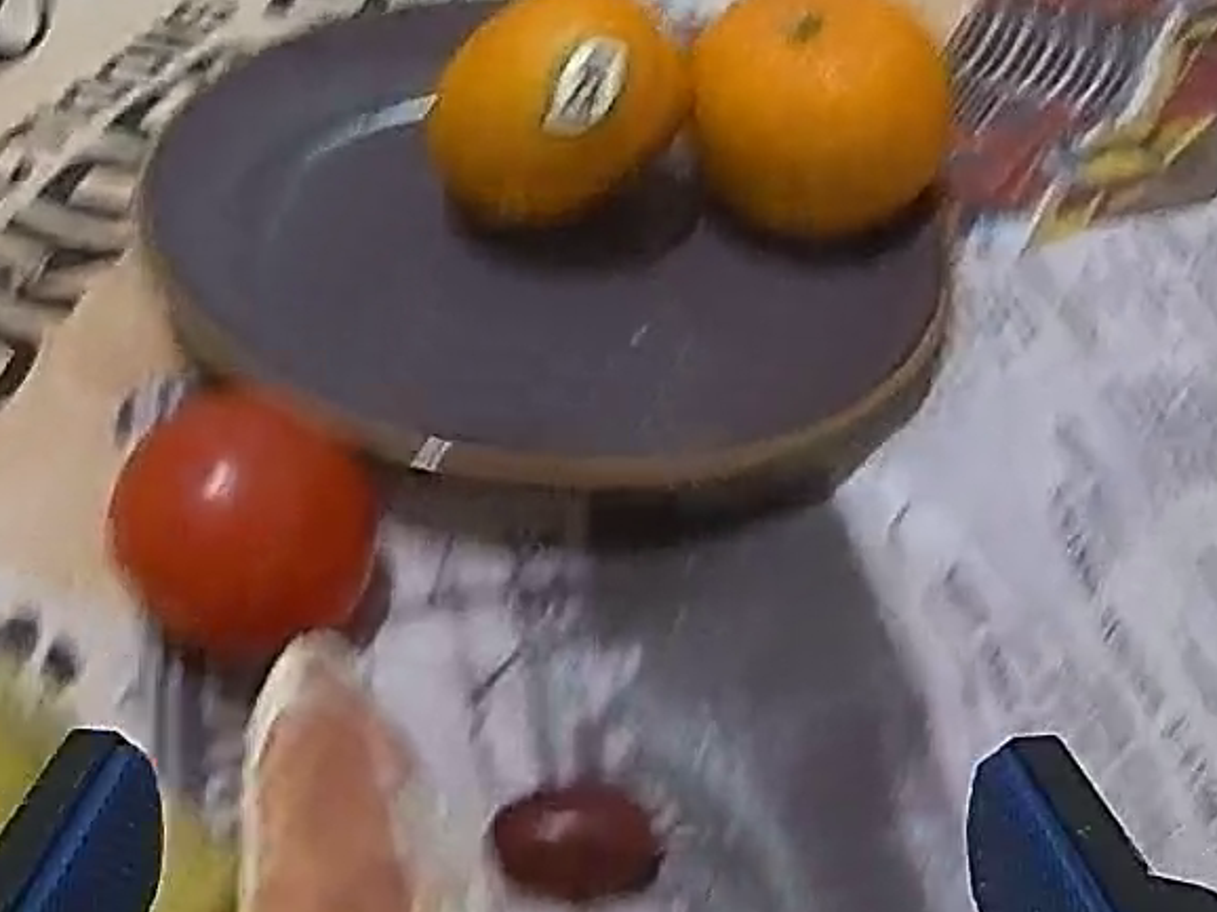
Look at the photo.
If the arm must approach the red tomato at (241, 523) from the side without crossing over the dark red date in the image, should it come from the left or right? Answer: Left.
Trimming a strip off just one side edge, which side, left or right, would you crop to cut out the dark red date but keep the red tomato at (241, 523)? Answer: Right.
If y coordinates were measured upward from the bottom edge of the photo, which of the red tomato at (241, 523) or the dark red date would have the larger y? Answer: The red tomato.
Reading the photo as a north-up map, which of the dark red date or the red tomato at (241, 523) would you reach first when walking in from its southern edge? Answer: The dark red date.
